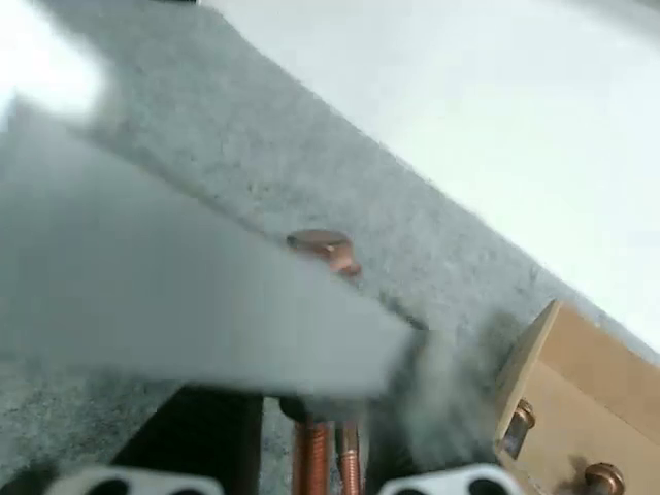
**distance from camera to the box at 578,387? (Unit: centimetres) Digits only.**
33.0

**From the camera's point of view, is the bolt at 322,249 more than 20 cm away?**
no

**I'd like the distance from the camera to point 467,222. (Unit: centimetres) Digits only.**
47.5

